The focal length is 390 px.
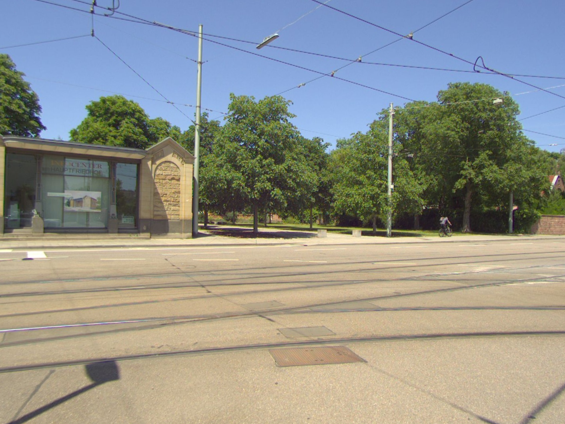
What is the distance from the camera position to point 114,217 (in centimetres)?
1982

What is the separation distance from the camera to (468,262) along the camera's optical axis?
1347cm

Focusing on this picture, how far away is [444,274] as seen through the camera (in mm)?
10524

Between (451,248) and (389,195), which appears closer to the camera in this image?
(451,248)

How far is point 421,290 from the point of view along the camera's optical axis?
8226mm

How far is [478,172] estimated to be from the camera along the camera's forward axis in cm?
3676

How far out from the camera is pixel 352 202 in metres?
32.9

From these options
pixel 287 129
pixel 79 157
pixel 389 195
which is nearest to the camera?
pixel 79 157

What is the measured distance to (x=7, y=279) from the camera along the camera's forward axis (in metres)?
7.78

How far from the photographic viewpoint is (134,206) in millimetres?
20998

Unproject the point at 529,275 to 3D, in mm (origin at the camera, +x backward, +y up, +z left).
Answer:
(-10796, -1604, -6453)

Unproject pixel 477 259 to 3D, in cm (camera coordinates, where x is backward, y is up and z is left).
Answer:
(-1453, -162, -690)

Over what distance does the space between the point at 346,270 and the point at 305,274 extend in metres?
1.49

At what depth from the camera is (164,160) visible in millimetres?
21359

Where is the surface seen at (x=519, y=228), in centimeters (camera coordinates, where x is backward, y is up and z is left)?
(-4193, -161, -2408)

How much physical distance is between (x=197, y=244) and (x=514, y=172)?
30.7m

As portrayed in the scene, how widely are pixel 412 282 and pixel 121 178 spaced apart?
20.6 metres

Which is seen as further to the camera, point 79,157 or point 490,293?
point 79,157

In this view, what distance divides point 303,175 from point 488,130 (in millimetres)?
21193

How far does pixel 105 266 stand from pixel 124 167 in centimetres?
1456

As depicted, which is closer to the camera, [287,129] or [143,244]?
[143,244]

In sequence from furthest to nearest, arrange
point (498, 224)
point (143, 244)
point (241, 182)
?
1. point (498, 224)
2. point (241, 182)
3. point (143, 244)

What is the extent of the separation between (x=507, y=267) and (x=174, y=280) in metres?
10.1
